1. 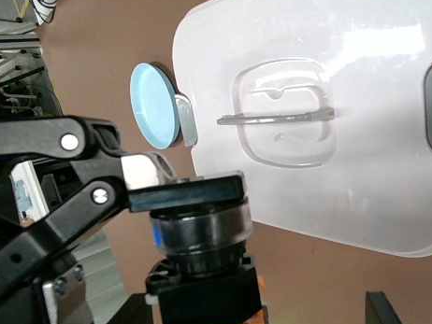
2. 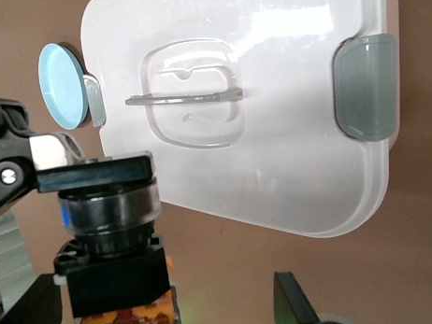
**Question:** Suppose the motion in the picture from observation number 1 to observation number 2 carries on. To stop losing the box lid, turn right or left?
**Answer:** left

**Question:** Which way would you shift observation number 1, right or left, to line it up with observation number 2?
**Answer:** left

